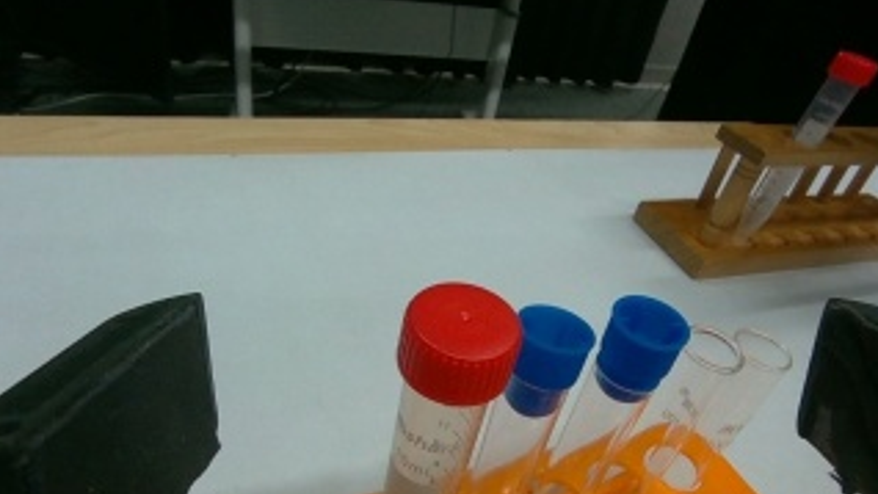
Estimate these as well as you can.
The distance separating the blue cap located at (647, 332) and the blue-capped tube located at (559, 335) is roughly 0.022 m.
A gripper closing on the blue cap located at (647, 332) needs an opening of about 0.015 m.
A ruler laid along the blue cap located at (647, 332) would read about 0.022 m.
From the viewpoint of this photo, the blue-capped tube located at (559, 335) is 0.117 m away.
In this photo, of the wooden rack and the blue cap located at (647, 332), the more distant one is the wooden rack.
